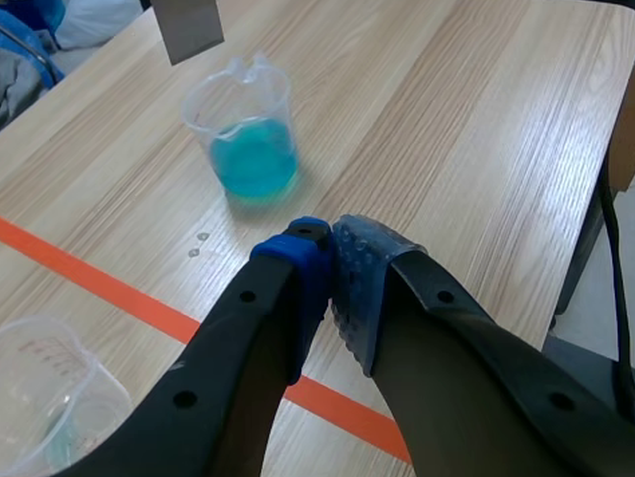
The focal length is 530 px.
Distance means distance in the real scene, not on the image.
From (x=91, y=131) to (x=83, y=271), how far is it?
0.191 m

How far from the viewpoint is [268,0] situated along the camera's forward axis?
686 mm

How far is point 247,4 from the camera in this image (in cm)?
68.6

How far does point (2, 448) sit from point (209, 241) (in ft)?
0.691

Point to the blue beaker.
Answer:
(252,140)

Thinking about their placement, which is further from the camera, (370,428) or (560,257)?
(560,257)

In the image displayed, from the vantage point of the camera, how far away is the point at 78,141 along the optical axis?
21.86 inches

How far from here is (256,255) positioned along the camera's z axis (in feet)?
0.351

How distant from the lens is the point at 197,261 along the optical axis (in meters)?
0.440

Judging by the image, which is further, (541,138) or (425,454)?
(541,138)

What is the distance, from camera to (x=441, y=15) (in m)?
0.614

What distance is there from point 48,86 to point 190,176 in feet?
2.382

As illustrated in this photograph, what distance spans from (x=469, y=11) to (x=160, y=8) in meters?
0.413

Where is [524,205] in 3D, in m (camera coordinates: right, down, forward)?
(0.168, -0.027, 0.437)

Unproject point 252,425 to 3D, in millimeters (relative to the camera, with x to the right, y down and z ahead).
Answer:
(-10, 29, 82)

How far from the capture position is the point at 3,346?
0.318 meters

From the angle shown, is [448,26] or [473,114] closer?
[473,114]

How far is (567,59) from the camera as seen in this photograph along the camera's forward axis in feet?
1.771
